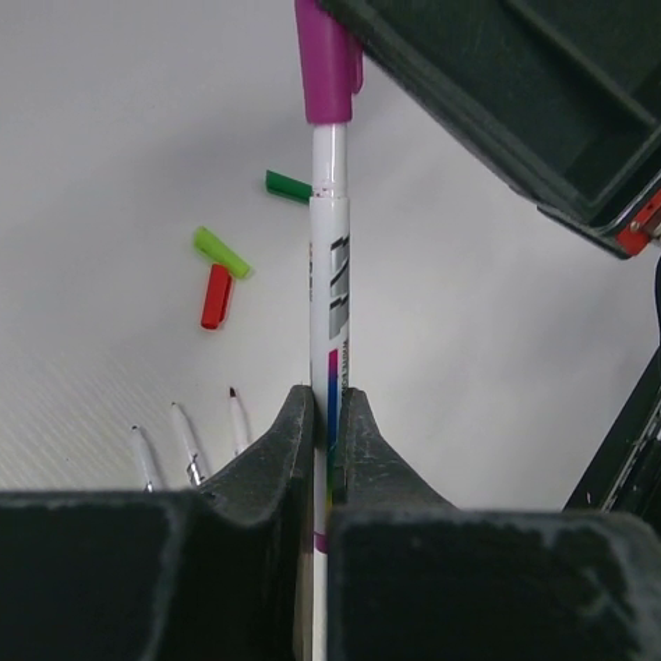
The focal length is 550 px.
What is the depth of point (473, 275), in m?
0.427
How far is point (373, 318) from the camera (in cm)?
38.2
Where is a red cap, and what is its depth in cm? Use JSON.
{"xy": [221, 278], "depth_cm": 34.7}
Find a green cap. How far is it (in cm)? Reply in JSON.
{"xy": [208, 243], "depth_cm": 35.3}
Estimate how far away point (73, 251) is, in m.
0.329
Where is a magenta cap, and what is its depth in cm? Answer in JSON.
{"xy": [328, 52], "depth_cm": 11.8}
